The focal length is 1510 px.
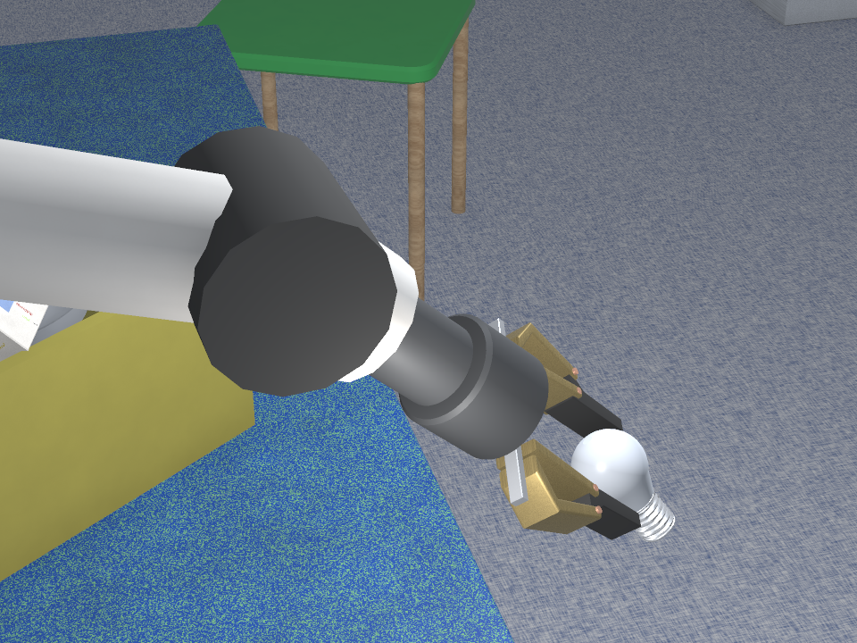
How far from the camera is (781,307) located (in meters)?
2.677

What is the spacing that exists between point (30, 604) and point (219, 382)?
0.237 metres

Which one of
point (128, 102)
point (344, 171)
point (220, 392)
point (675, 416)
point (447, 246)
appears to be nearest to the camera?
point (220, 392)

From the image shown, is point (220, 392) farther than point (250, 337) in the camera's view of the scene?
Yes

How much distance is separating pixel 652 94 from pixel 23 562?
2.594 metres

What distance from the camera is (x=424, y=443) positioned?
7.648 feet

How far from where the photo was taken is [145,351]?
1.151 metres

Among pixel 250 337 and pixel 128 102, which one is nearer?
pixel 250 337

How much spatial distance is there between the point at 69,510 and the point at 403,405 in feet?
1.342

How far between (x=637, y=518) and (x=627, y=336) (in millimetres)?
1692

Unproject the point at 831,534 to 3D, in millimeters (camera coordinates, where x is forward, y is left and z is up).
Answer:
(2148, -575, -304)

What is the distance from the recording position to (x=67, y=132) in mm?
1788

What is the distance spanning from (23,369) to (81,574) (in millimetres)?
169

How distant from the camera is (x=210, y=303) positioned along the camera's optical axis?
2.274 feet

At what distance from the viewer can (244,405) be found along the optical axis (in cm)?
126.5

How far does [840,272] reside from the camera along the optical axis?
2.783 metres

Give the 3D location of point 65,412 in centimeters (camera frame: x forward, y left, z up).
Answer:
(110.7, 26.7, -6.7)

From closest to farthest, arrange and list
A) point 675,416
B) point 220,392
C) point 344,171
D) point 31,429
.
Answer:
point 31,429 < point 220,392 < point 675,416 < point 344,171

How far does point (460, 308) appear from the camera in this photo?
2.673 meters

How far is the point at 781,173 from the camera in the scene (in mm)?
3134

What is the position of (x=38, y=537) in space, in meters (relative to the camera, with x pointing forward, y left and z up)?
(1.131, 0.293, -0.162)

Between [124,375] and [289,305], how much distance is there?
1.530ft

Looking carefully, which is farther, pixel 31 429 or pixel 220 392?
pixel 220 392
